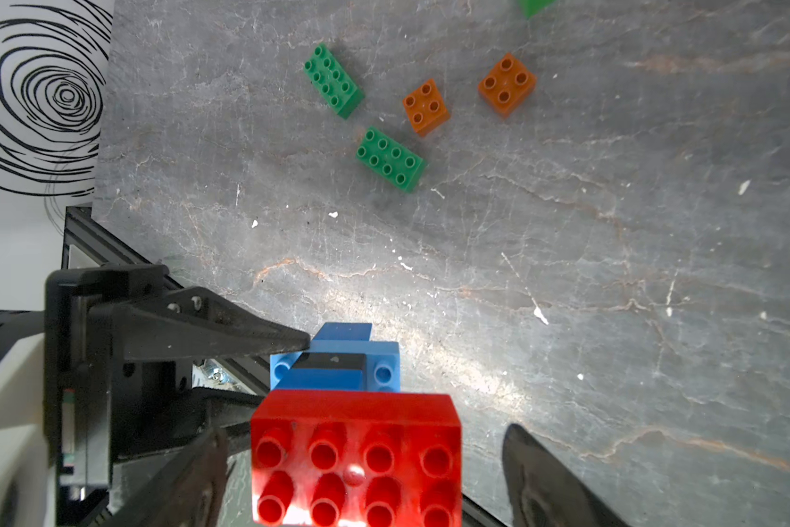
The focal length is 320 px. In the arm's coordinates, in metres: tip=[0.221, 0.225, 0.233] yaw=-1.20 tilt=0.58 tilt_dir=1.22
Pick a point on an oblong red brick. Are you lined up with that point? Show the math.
Oblong red brick: at (356, 462)
Spot straight below the gripper: (366, 440)
Error right in the image ≈ -0.003 m
Error up in the image ≈ -0.007 m
Image right, in the arm's axes = (cos(yaw), sin(yaw)) = (cos(-1.20), sin(-1.20)) = (0.362, -0.932)
Image up, in the arm's axes = (-sin(yaw), cos(yaw)) = (0.932, 0.362)
Move = error right × image right + error up × image up = -0.003 × (0.362, -0.932) + (-0.007) × (0.932, 0.362) = (-0.008, 0.000) m
Goal = tip + move = (0.221, 0.225) + (-0.008, 0.000) = (0.213, 0.225) m
Length of the move = √((-0.008)² + 0.000²) = 0.008 m
Lined up (within 0.02 m)? 0.008 < 0.02, so yes
